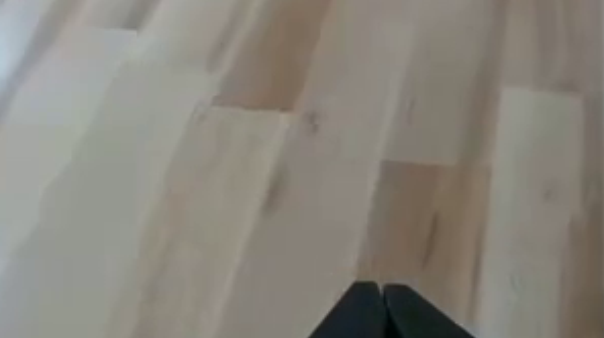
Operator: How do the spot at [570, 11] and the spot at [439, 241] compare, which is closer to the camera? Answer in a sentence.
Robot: Measured from the camera, the closer of the spot at [570, 11] and the spot at [439, 241] is the spot at [439, 241].
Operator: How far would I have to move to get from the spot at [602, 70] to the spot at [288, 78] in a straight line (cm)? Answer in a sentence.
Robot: The 3D distance between the spot at [602, 70] and the spot at [288, 78] comes to 14.1 centimetres.
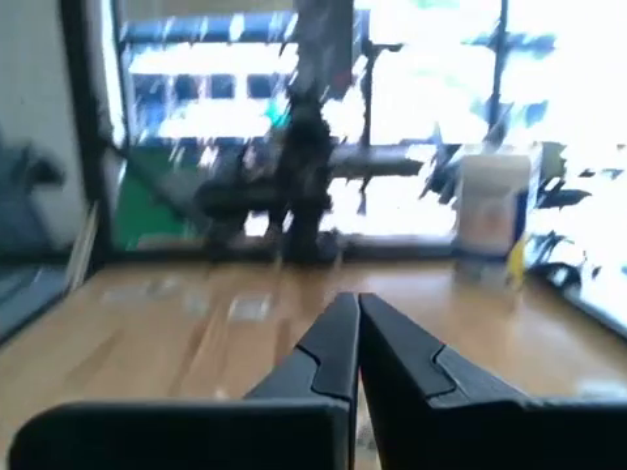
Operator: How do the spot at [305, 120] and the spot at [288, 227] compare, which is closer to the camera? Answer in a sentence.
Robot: Measured from the camera, the closer of the spot at [305, 120] and the spot at [288, 227] is the spot at [305, 120].
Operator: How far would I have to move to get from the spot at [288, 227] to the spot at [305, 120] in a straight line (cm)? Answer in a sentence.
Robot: The 3D distance between the spot at [288, 227] and the spot at [305, 120] comes to 21.9 centimetres.
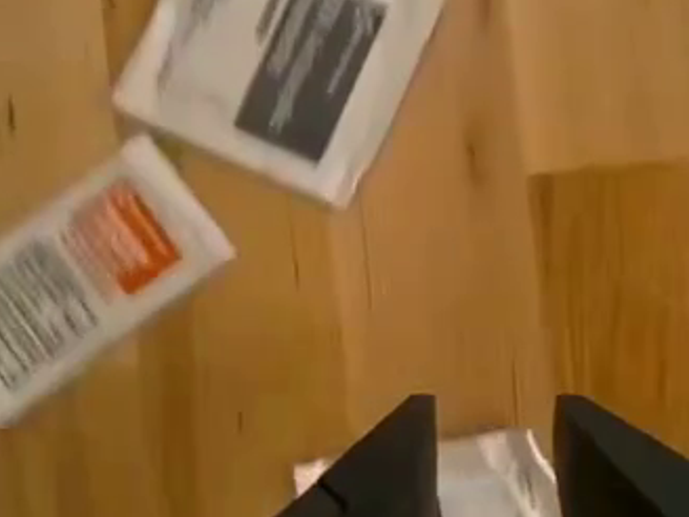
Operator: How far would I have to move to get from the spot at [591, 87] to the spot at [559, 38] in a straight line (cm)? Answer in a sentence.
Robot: The 3D distance between the spot at [591, 87] and the spot at [559, 38] comes to 1.3 centimetres.
